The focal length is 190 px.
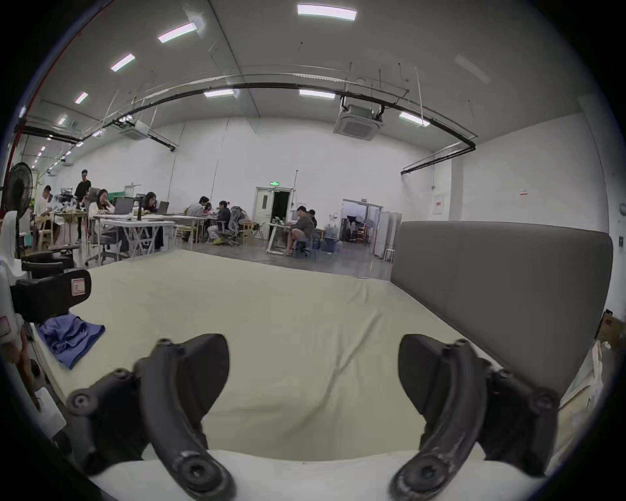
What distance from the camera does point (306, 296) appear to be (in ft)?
3.11

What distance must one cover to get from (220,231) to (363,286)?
4.31 meters

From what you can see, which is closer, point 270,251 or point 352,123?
point 352,123

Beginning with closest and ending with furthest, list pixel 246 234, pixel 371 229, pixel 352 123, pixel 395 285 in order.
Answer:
pixel 395 285 < pixel 352 123 < pixel 246 234 < pixel 371 229

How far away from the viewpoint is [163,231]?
98.50 inches

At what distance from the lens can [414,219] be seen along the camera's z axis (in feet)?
24.46

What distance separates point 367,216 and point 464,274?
7.54m

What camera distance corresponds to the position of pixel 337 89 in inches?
113.79

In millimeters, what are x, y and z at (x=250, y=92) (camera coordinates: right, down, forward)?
(-2196, -5550, 4707)

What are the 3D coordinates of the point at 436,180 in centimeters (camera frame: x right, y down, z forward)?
(567.4, -324.7, 691.4)

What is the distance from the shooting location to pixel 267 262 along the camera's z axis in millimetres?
3672

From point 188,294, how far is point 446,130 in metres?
5.43

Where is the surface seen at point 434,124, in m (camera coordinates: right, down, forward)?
(2.839, -2.939, 3.042)

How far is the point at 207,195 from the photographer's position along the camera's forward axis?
6737 mm

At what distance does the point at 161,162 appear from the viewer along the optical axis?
6213mm

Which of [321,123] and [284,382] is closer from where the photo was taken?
[284,382]

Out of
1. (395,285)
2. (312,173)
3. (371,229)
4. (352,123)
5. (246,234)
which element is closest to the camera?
(395,285)

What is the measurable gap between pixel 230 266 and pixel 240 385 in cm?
103.1

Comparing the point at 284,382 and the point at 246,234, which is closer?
the point at 284,382

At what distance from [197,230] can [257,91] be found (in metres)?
5.11

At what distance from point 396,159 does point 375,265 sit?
510.1cm

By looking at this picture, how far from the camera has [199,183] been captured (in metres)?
6.62

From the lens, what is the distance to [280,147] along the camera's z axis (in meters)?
6.68
